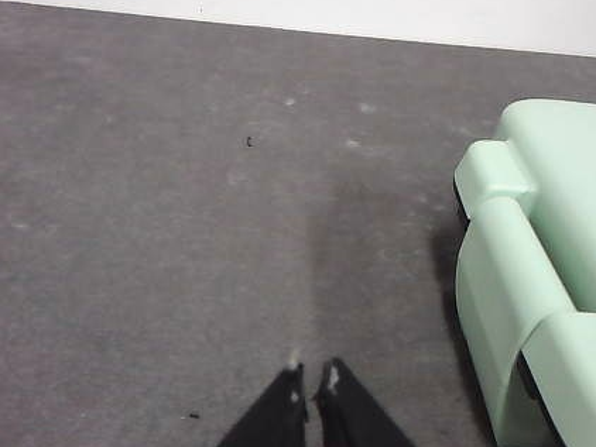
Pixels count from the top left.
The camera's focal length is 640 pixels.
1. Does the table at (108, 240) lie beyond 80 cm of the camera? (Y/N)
N
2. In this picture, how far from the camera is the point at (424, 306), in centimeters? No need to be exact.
32
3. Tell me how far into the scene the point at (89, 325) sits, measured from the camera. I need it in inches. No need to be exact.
11
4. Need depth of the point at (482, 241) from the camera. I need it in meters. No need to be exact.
0.26
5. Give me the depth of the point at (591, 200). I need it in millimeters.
248
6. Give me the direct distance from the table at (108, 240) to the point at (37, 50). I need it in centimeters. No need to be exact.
30
